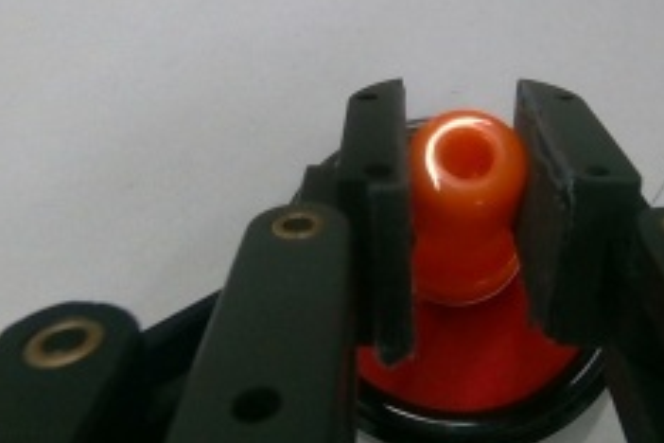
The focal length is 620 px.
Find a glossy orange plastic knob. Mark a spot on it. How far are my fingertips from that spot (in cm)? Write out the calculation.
Where the fingertips would meet: at (444, 169), depth ≈ 10.8 cm
Glossy orange plastic knob: at (463, 146), depth ≈ 9.7 cm
Ahead = object depth - fingertip depth = 9.7 - 10.8 = -1.1 cm
Right of the fingertips ≈ 0.3 cm
Down from the fingertips ≈ -0.3 cm
Total distance = sqrt(ahead^2 + right^2 + down^2) = sqrt((-1.1)^2 + 0.3^2 + (-0.3)^2) = 1.2 cm
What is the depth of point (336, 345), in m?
0.057
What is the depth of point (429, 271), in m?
0.100
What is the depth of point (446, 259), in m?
0.099
